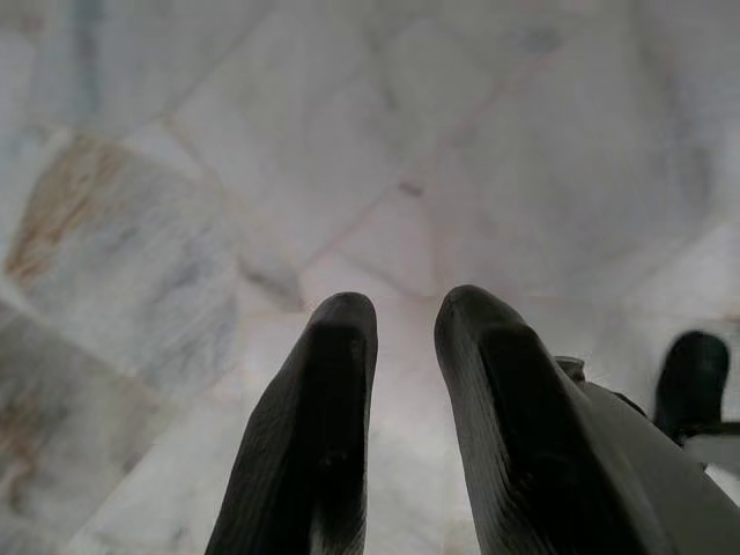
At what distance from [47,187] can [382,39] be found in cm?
62.4

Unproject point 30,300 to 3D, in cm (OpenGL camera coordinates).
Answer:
(-59.3, -3.7, -81.7)

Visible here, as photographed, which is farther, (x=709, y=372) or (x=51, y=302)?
(x=51, y=302)

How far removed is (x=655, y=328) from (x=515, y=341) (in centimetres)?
66.0

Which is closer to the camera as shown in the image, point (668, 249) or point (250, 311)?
point (668, 249)

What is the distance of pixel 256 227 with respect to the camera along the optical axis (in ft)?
2.33

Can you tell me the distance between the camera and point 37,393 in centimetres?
82.9

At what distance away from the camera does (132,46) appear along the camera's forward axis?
0.83 metres

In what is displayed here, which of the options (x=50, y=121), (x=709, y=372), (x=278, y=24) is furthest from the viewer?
(x=50, y=121)

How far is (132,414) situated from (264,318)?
0.961ft

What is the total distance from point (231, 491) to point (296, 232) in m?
0.65

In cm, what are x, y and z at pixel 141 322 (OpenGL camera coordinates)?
(-37.1, -7.0, -75.9)

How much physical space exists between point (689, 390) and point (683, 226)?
216 millimetres

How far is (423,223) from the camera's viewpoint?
668mm

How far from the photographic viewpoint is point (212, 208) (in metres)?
0.73

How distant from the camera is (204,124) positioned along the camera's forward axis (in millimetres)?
764

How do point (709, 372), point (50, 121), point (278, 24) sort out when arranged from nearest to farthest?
point (709, 372) < point (278, 24) < point (50, 121)

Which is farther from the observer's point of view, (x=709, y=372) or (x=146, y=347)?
(x=146, y=347)

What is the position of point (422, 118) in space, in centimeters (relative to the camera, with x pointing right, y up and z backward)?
(7.0, 22.4, -66.1)

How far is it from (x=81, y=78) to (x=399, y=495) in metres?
0.89

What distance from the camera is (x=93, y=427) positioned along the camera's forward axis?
0.81m

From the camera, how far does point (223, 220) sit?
721mm

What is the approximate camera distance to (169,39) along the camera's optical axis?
32.39 inches
